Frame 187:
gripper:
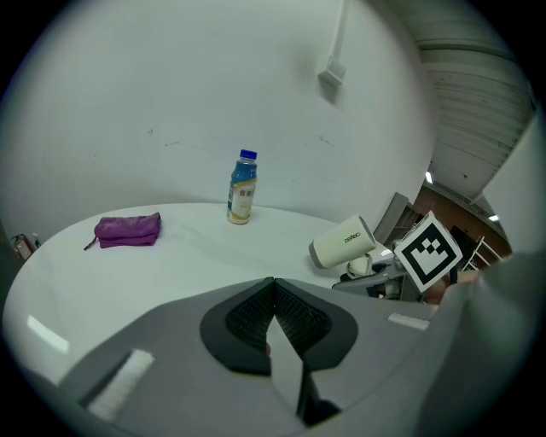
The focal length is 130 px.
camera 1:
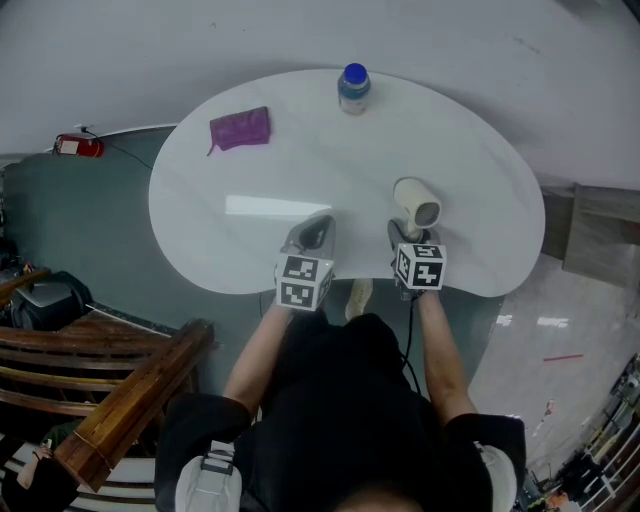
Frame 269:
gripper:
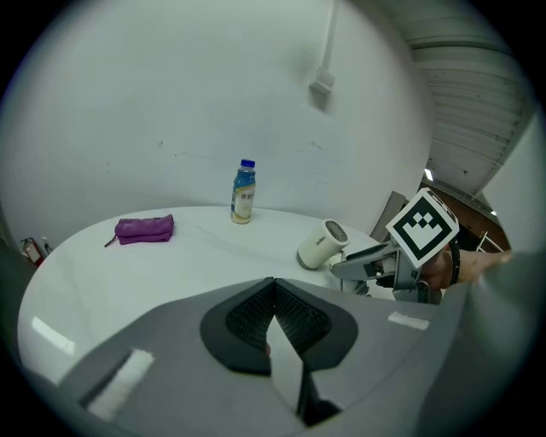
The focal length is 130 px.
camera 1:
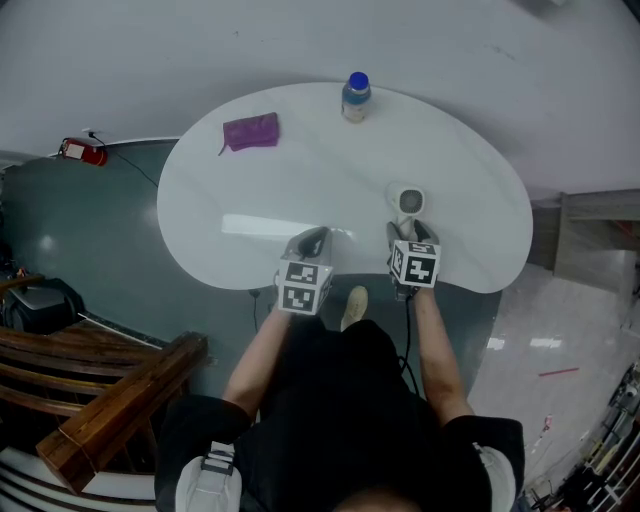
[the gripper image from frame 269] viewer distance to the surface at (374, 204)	0.88 metres
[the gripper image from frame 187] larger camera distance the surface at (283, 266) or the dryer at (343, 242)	the surface at (283, 266)
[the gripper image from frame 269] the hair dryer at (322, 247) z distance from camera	0.25 metres
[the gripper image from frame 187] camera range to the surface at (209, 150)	0.36 metres
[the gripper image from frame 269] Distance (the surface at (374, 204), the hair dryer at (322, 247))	0.97 metres
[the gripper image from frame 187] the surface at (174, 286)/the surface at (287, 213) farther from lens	the surface at (287, 213)
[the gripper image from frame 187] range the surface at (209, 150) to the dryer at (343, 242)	0.44 metres
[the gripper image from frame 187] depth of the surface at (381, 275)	0.15 metres
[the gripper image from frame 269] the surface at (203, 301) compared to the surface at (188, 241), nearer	the surface at (203, 301)
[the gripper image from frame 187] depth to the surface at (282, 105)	0.35 metres
